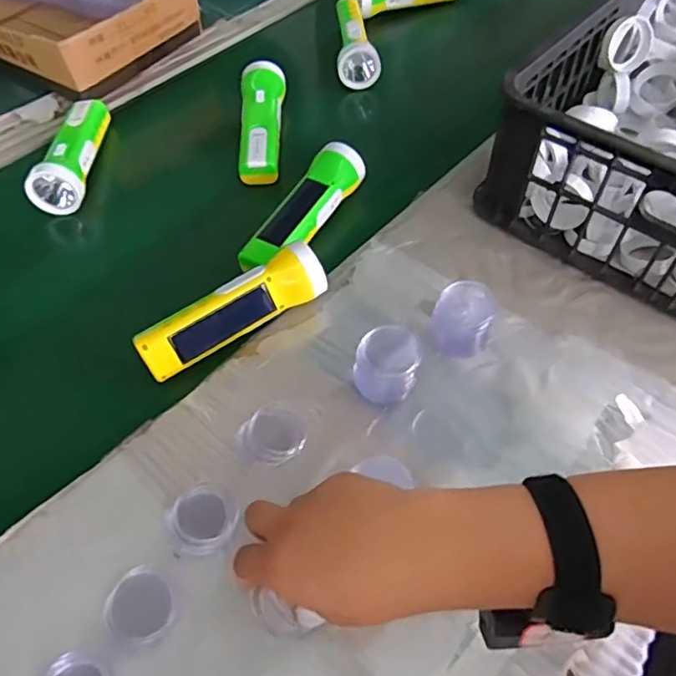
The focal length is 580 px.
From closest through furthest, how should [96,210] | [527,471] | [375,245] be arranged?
[527,471] < [375,245] < [96,210]

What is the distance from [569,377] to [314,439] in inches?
8.50

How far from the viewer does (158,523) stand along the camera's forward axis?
413mm

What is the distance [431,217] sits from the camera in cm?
59.7

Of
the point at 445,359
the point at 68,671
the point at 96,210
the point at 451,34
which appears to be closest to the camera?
the point at 68,671

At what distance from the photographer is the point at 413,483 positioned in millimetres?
403

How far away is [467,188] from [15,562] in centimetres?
52.4

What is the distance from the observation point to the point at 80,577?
1.289ft

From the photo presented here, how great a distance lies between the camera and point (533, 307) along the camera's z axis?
0.528 metres

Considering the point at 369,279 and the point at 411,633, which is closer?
the point at 411,633

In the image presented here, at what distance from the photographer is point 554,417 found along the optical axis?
18.04 inches

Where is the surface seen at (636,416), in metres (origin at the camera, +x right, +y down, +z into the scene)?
(0.229, 0.060, 0.449)

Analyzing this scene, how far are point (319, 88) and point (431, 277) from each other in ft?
2.331

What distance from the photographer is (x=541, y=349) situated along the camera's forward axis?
1.646 ft

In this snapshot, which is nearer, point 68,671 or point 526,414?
point 68,671

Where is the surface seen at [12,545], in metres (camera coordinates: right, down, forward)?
(-0.223, 0.142, 0.399)

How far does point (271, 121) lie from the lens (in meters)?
0.652

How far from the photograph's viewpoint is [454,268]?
0.550 meters

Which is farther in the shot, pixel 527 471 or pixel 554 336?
pixel 554 336

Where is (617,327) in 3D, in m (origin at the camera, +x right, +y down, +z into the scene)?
(0.244, -0.009, 0.507)

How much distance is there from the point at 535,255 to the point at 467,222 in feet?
0.245

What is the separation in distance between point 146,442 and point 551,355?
0.338 m

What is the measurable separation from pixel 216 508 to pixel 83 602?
0.101 m
